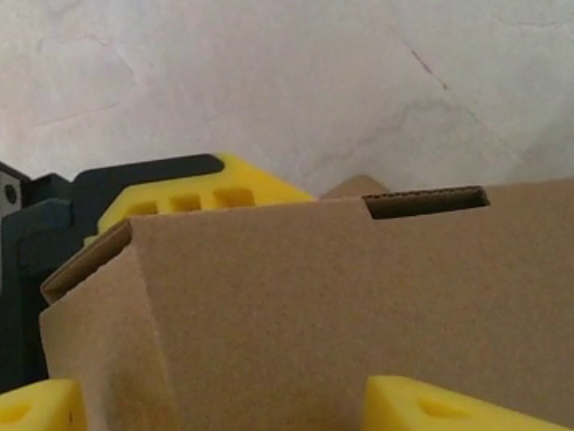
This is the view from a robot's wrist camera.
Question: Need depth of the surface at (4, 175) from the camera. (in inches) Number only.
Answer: 6.7

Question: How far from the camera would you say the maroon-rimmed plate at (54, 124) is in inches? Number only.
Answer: Not in frame.

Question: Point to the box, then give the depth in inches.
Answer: (349, 315), 4.0in

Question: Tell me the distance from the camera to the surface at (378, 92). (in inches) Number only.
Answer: 8.6

